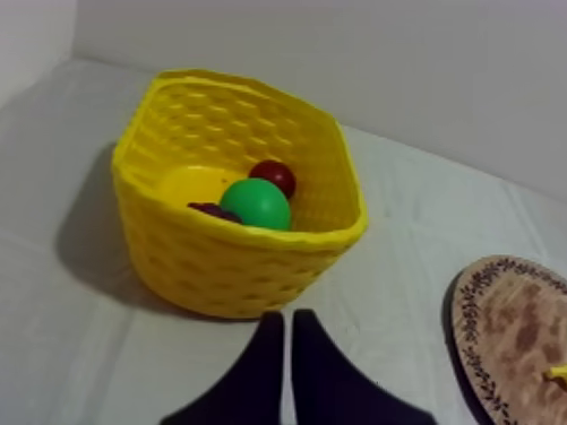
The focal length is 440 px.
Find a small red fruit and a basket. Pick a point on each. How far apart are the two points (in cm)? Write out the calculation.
Small red fruit: pixel (272, 167), depth ≈ 42.3 cm
Basket: pixel (216, 123), depth ≈ 43.2 cm
Offset in the image plane ≈ 7.3 cm
Depth offset = 43.2 - 42.3 = 0.9 cm
Straight-line distance = √(offset in the image plane² + depth offset²) = √(7.3² + 0.9²) = 7.4 cm
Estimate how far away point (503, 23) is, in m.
0.507
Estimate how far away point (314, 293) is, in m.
0.364
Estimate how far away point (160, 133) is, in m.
0.398
